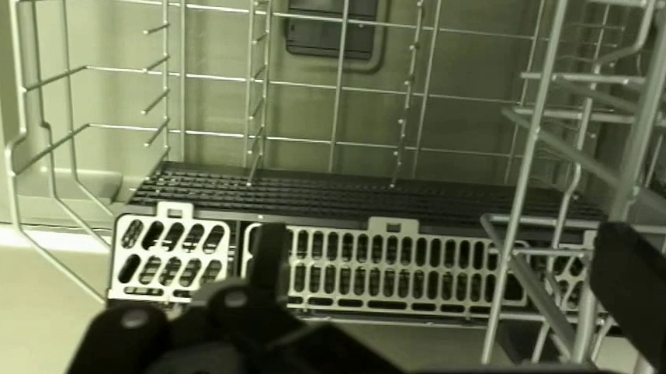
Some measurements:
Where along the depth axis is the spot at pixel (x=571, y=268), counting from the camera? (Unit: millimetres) About 482mm.
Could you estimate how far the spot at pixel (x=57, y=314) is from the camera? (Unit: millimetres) About 659mm.
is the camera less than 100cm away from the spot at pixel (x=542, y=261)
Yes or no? Yes.
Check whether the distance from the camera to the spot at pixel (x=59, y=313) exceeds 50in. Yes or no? No.
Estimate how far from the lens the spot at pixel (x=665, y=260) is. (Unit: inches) About 5.3in.
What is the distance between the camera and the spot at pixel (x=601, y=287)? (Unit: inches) About 6.2in.
